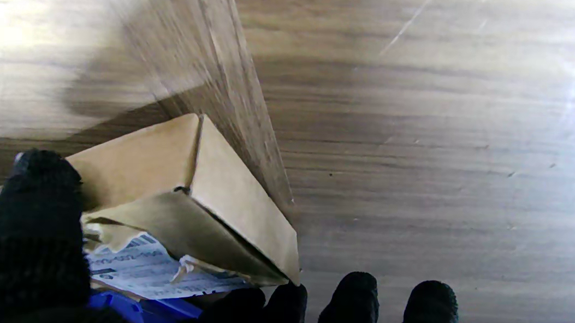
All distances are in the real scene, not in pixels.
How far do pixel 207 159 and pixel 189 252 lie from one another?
1.44 inches

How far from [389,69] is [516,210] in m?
0.114

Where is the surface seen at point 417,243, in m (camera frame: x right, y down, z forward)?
(0.076, 0.049, 0.184)

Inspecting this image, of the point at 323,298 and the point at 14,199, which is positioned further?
the point at 323,298

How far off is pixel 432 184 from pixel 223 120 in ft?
0.324

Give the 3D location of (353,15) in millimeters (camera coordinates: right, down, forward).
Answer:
(18, -41, 88)

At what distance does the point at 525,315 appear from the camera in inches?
10.83

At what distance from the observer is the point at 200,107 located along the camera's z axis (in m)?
0.108

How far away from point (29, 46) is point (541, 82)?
6.45 inches

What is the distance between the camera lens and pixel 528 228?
0.564ft

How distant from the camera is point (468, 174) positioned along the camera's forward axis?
5.47 inches

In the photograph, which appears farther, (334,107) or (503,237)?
(503,237)

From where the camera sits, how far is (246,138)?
0.120 m

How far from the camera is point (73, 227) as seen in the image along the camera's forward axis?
62 mm

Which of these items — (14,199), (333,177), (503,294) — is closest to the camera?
(14,199)

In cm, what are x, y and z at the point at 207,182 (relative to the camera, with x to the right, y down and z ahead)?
(-2.3, 0.6, 8.5)

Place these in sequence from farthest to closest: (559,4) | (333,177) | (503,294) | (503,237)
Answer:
1. (503,294)
2. (503,237)
3. (333,177)
4. (559,4)

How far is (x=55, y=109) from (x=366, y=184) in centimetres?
13.3

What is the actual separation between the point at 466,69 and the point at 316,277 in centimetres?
16.6

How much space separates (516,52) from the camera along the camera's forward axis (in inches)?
3.85

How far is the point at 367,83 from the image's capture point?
10.4cm

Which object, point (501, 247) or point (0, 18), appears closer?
point (0, 18)

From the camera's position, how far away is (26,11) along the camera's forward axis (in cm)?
7.9
